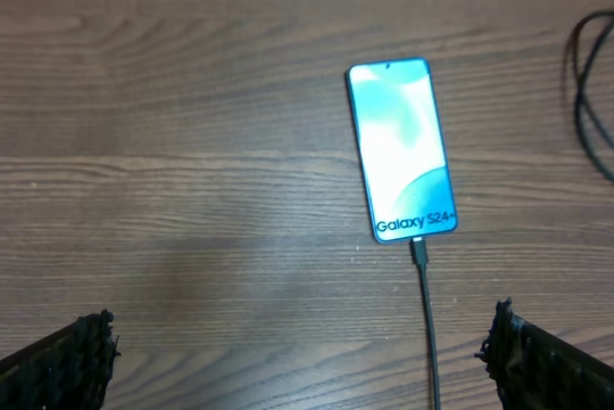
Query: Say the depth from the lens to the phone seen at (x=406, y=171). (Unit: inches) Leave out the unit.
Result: 12.6
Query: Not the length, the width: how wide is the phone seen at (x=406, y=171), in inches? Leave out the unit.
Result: 2.9
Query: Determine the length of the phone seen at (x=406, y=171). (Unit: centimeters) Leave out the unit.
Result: 15.6
